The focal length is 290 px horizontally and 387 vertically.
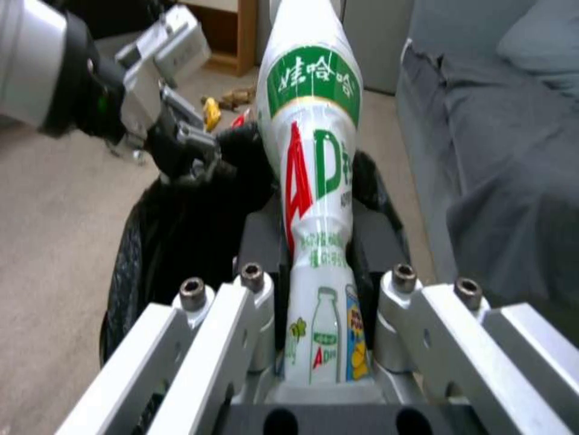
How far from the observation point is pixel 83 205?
785mm

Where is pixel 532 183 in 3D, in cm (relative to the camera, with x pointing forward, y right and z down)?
(46.1, 38.1, -4.4)

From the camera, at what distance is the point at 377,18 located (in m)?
1.713

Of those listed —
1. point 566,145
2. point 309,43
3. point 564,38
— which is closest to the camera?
point 309,43

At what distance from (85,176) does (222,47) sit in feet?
4.131

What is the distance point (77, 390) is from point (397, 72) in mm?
1888

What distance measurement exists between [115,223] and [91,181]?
0.207 m

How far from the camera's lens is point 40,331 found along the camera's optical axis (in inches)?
20.53

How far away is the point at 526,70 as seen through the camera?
1.062m

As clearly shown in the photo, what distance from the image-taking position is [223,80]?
5.544 ft

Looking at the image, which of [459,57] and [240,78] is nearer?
[459,57]

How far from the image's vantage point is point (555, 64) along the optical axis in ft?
3.125

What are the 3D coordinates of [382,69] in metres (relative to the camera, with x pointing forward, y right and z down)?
(1.818, 0.567, -0.696)

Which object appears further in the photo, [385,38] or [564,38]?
[385,38]

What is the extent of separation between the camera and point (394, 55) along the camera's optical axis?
177.2cm

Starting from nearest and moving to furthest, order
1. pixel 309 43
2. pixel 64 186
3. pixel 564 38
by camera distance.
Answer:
pixel 309 43, pixel 64 186, pixel 564 38

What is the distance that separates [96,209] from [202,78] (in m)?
1.065

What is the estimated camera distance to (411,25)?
5.220 ft

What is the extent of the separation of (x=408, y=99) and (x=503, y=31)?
564 mm

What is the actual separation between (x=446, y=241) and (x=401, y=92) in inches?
42.78

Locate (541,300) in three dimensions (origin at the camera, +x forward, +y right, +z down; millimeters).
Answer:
(499, 429, 102)

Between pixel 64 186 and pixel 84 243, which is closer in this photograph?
pixel 84 243

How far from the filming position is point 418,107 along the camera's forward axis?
107.2cm
